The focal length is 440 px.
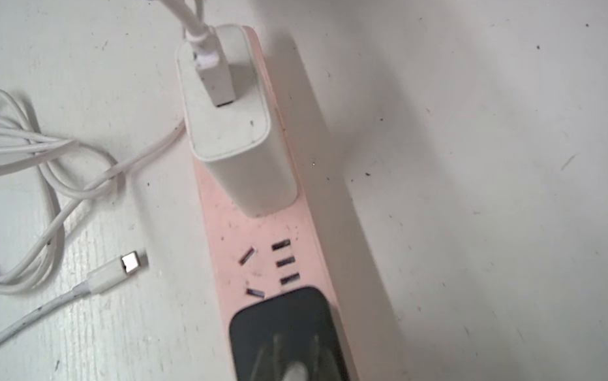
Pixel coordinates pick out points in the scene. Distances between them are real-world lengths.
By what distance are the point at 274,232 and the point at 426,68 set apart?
11.6 cm

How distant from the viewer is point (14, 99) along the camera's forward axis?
0.250 meters

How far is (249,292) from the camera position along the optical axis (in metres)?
0.175

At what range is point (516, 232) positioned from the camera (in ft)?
0.652

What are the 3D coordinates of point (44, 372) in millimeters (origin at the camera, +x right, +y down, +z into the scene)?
(-116, 74, 204)

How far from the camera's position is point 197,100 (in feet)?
0.445

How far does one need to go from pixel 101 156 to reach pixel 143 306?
7.6cm

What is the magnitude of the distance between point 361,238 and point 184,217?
0.086 m

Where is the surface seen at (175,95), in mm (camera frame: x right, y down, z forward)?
(-72, -51, 240)

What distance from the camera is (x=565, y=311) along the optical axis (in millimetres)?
188

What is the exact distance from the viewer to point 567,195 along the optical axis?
0.659 ft

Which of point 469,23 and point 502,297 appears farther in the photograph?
point 469,23

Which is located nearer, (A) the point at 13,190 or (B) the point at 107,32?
(A) the point at 13,190

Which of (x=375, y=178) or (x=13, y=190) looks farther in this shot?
(x=13, y=190)

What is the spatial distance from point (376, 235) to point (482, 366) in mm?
61

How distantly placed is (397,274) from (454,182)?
0.048 meters

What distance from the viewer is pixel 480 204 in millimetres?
204

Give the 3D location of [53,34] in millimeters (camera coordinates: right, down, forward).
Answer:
(-159, -92, 263)

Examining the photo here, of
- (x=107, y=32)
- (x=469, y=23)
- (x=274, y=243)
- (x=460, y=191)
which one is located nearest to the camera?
(x=274, y=243)

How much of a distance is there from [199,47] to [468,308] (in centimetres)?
14.8

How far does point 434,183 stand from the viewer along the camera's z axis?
0.209 m

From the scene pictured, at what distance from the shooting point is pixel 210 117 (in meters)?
0.134

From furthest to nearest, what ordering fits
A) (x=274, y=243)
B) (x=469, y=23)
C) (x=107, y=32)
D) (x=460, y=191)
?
(x=107, y=32) > (x=469, y=23) > (x=460, y=191) > (x=274, y=243)
